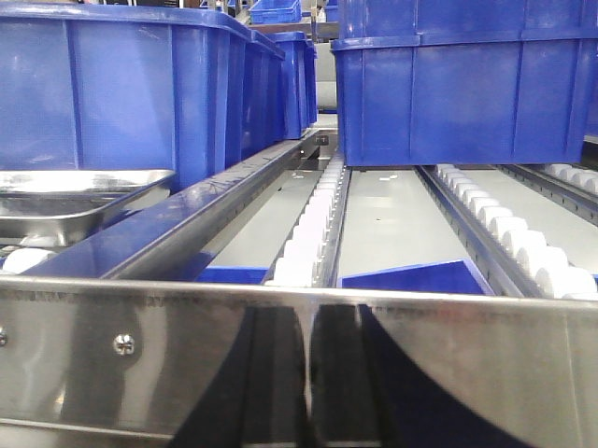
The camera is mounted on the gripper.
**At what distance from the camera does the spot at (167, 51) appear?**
439 millimeters.

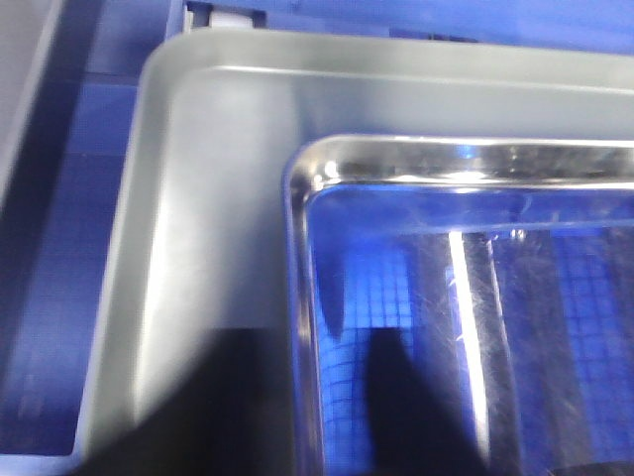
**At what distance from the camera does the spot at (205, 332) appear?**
161 millimeters.

